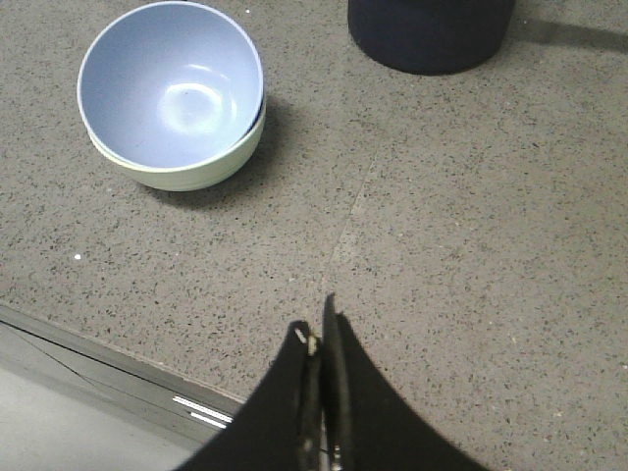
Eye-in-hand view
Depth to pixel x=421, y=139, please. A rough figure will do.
Pixel x=421, y=139 sits about 16in away.
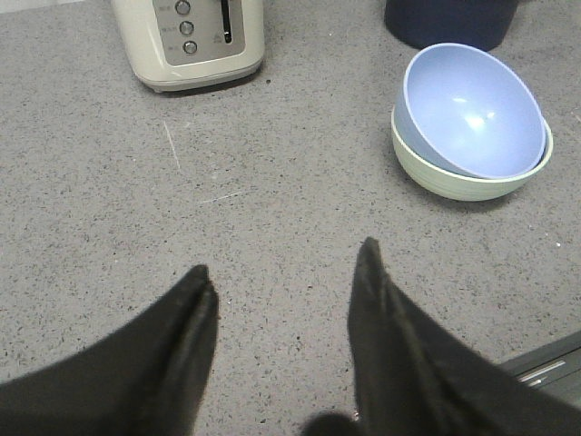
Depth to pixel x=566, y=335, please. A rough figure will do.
Pixel x=566, y=335 sits about 13in away.
